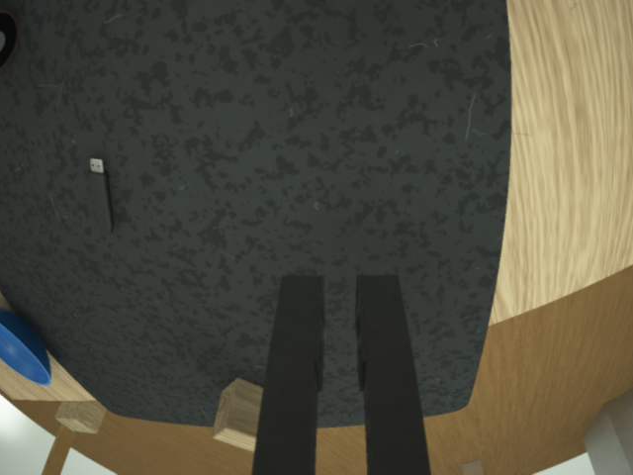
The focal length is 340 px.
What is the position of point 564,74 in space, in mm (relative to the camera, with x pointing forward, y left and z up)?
(106, -107, 72)

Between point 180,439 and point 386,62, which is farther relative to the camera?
point 180,439

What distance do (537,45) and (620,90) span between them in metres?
0.056

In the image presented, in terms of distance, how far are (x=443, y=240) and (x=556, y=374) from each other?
5.887ft

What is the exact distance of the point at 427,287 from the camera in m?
0.176

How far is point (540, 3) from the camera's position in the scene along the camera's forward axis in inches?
3.57

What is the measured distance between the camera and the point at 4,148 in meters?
0.137

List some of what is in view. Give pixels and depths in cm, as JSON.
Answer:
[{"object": "bowl", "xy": [10, 344], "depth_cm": 24.6}, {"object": "block", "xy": [238, 415], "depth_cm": 21.2}]

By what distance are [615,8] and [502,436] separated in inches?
98.94

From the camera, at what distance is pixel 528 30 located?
3.87 inches

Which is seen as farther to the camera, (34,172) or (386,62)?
(34,172)

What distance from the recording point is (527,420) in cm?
163.1

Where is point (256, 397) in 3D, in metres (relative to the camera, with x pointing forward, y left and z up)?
(0.231, 0.046, -0.120)

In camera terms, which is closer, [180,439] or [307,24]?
[307,24]

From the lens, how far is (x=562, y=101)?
0.370 ft

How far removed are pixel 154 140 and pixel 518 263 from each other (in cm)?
19.8

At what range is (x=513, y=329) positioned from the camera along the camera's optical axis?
3.632 feet

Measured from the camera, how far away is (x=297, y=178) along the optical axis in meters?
0.144
